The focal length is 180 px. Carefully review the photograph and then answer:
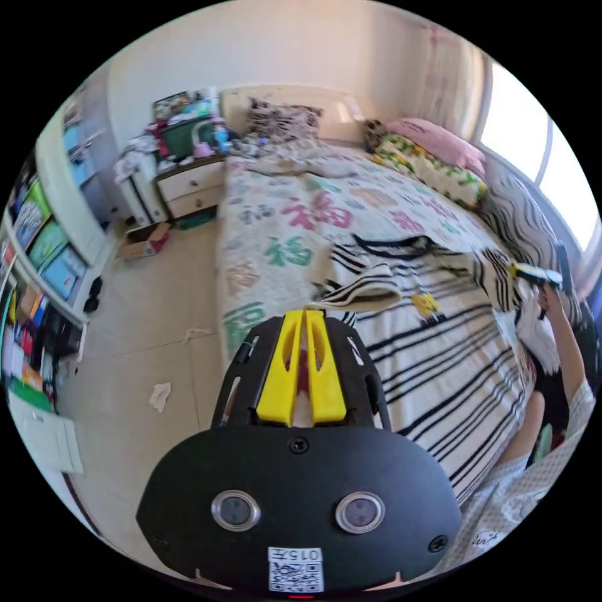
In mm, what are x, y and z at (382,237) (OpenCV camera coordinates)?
(243, -214, 491)

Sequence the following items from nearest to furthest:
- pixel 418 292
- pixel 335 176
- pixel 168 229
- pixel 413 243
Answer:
pixel 418 292
pixel 413 243
pixel 335 176
pixel 168 229

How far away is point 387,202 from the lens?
0.650 m

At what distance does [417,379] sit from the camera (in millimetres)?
286

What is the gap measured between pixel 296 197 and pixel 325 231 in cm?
26.1

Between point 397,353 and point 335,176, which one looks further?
point 335,176

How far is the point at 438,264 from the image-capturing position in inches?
17.60

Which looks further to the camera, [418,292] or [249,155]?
[249,155]

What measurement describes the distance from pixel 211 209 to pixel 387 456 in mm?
1781

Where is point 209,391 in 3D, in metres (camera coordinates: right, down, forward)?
(-0.445, 0.399, 0.709)

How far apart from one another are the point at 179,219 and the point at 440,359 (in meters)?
1.944

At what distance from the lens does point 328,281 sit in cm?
39.5

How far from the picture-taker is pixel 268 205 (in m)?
0.574

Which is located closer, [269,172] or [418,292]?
[418,292]

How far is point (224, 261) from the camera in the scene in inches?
17.67

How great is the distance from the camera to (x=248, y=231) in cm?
49.7

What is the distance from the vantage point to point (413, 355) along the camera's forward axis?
31.1 centimetres

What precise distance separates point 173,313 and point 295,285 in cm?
92.7

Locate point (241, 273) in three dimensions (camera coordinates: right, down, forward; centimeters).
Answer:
(-15.1, -8.3, 40.9)

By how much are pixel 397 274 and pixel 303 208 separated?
0.387 metres

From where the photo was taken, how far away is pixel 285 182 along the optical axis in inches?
27.96

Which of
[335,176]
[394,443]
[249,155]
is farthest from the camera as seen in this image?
[249,155]

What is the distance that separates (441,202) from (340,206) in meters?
0.832
